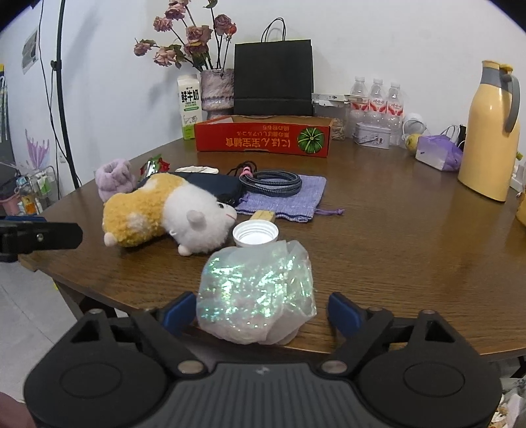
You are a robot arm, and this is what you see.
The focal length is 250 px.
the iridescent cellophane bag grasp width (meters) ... 0.06
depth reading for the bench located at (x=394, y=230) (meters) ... 0.25
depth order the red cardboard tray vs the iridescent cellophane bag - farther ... red cardboard tray
